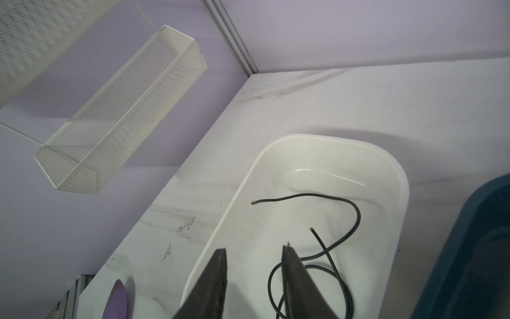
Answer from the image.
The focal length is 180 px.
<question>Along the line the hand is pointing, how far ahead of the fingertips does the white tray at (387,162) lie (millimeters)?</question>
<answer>74 mm</answer>
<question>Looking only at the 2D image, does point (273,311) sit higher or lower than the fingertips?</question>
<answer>lower</answer>
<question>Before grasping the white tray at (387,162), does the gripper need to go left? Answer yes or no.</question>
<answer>no</answer>
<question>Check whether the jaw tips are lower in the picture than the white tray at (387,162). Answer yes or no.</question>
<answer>yes</answer>
